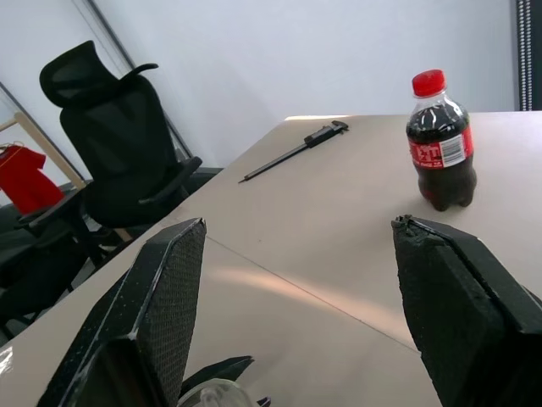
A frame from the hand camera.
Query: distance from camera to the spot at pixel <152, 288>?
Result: 63 mm
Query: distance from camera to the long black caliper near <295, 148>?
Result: 659 mm
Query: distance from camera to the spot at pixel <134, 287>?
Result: 64 mm
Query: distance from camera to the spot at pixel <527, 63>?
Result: 614 mm
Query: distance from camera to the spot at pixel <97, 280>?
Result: 601 mm
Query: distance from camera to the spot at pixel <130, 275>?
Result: 67 mm
